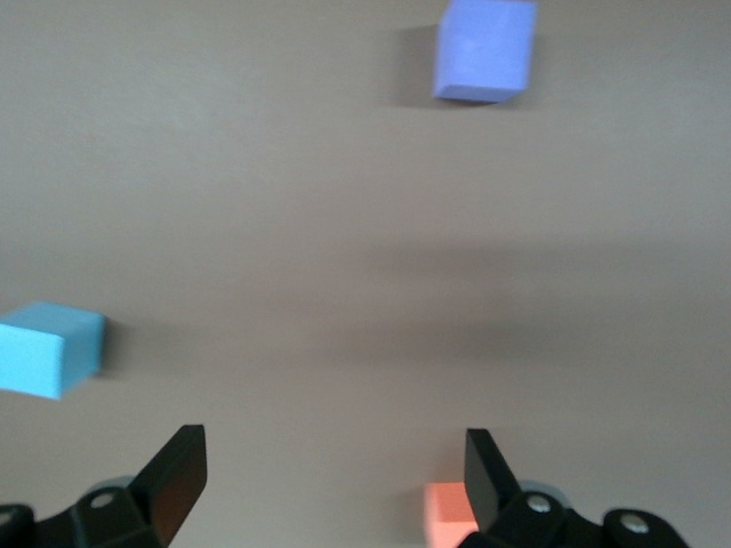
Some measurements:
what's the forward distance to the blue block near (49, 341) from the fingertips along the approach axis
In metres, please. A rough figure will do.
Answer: 0.21 metres
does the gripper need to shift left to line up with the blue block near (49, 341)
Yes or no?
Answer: Yes
